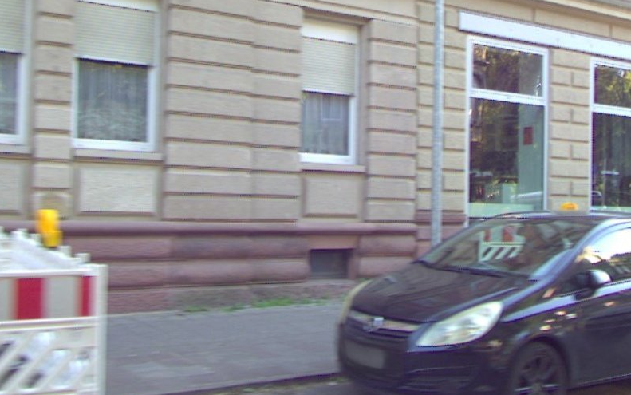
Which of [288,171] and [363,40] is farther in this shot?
[363,40]

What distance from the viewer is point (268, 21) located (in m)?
10.5

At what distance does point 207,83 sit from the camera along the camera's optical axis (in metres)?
9.82

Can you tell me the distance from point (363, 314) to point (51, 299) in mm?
2234

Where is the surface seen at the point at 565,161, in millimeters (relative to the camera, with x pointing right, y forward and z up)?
(4262, 13843, 595)

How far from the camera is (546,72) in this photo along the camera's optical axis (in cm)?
1356

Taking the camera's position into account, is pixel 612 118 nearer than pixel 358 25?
No

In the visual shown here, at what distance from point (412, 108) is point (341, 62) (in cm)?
129

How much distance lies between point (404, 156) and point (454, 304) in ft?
20.5

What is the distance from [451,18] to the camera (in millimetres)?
12325

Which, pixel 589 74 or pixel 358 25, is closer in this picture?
pixel 358 25

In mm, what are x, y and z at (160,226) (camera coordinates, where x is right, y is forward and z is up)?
(-1881, 9389, -338)

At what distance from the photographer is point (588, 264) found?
281 inches

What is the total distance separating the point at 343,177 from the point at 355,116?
0.90 metres

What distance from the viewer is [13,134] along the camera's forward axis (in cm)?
870

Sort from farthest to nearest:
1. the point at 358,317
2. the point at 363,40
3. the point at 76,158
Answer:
the point at 363,40 > the point at 76,158 > the point at 358,317

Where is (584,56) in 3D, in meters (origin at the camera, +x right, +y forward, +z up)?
(4.70, 14.20, 2.40)

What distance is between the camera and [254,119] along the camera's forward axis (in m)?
10.4

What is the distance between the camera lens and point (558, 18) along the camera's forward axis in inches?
540

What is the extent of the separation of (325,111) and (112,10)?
3.52m

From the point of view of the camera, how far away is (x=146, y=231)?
9.36m

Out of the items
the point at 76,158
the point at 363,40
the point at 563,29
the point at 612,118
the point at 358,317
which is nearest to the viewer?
the point at 358,317

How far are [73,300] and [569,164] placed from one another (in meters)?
10.8
